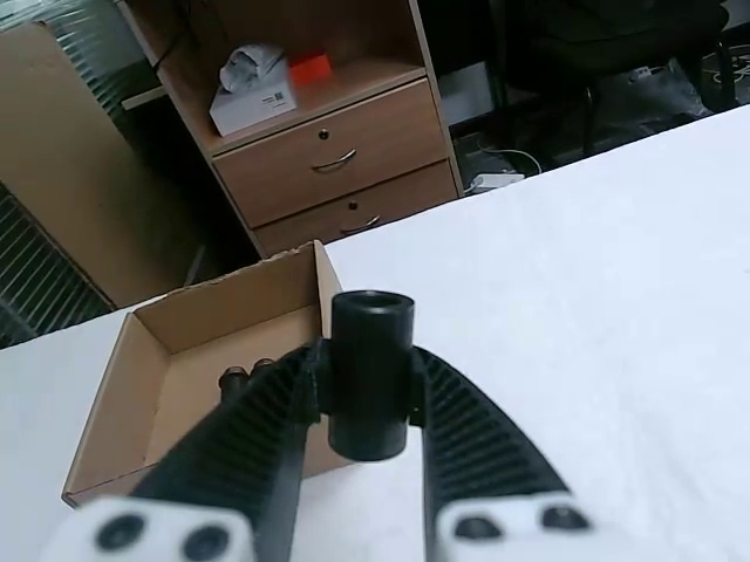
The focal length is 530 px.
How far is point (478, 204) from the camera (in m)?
0.40
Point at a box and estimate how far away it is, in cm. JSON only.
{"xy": [129, 386], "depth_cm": 32.9}
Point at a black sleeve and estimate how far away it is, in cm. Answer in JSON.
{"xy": [369, 369], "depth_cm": 13.1}
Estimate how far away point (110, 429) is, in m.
0.30
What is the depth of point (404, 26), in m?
0.95
